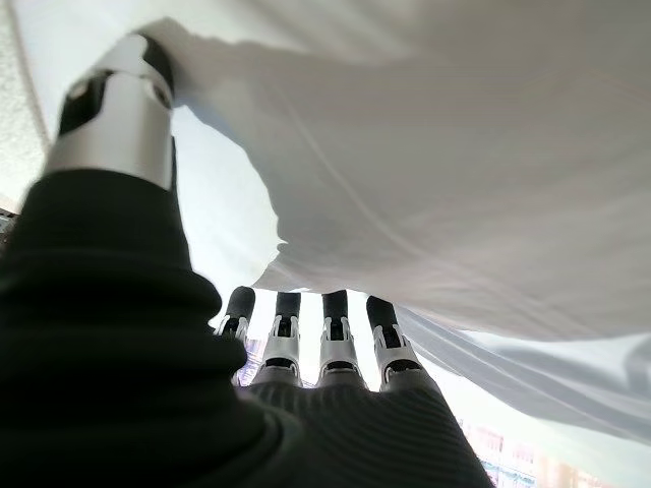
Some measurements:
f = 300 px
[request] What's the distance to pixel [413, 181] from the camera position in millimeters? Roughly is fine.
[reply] 105 millimeters
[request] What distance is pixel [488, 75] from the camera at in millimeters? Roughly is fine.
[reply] 74 millimeters
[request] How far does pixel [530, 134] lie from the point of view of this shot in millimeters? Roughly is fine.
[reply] 81 millimeters
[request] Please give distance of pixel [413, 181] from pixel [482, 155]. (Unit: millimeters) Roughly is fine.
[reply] 21 millimeters
